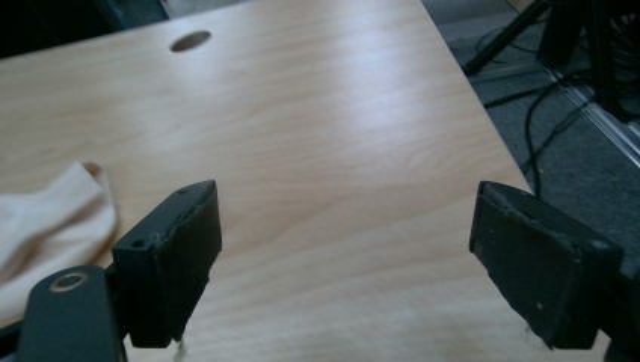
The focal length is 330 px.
the point at (49, 263) depth estimate = 18.9 cm.
the point at (412, 68) depth = 24.7 cm.
d(the point at (302, 249), the point at (399, 341)) = 6.0 cm.
farther one between the point at (139, 156) and the point at (399, 341) = The point at (139, 156).
more distant: the point at (296, 211) or the point at (138, 141) = The point at (138, 141).
depth of the point at (302, 249) = 16.2 cm.
true distance the point at (49, 263) to the point at (296, 211) = 14.8 cm.
